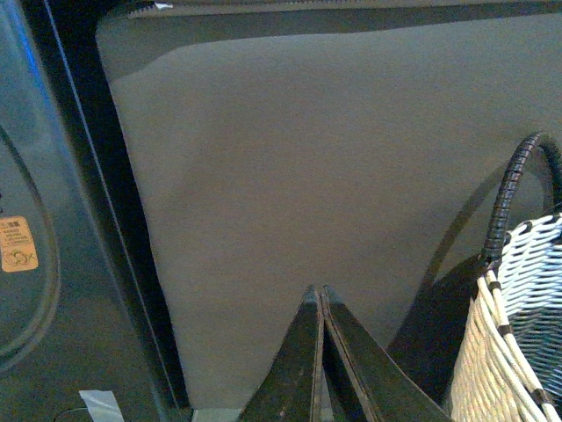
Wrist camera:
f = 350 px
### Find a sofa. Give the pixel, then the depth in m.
I can't see the sofa here.

### Compute the depth of the woven white basket in camera coordinates. Give it in m. Round it.
Approx. 0.37m

